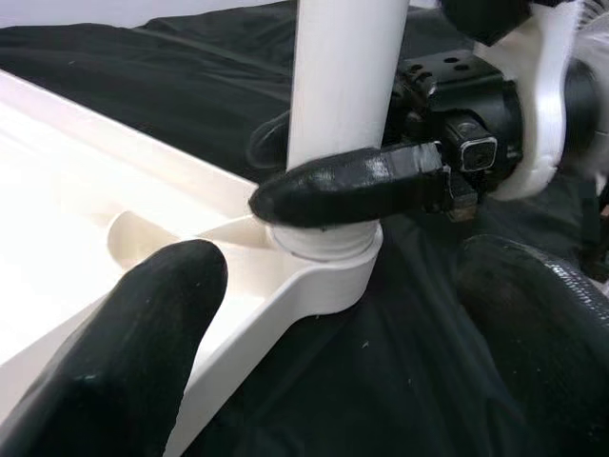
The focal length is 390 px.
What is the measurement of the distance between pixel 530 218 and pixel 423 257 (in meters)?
0.092

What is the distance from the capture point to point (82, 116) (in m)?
0.242

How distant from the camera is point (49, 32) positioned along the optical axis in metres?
0.427

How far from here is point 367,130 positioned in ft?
0.483

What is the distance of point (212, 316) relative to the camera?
0.091 metres

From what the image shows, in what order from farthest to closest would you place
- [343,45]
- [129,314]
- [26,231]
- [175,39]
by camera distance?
1. [175,39]
2. [26,231]
3. [343,45]
4. [129,314]

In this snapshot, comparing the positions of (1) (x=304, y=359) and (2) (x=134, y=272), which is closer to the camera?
(2) (x=134, y=272)

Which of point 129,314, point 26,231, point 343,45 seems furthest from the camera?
point 26,231

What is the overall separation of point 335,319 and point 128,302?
0.436 feet

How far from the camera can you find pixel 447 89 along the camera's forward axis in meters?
0.143

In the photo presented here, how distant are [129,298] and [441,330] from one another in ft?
0.497

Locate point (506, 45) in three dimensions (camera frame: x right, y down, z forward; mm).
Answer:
(73, -67, 143)

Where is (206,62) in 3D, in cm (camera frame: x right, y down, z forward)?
(-11.9, -18.8, 44.5)

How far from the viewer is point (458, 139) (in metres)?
0.137

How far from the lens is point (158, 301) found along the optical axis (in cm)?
6.8

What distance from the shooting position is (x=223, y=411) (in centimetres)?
15.1

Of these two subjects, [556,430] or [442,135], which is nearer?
[556,430]

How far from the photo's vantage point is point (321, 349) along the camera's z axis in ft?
0.572

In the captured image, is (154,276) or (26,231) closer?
(154,276)

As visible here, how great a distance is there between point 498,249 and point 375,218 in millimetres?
59

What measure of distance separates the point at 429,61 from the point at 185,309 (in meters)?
0.142

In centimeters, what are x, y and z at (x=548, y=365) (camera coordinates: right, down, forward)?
(4.2, 2.4, 6.7)

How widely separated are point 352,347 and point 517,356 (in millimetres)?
105
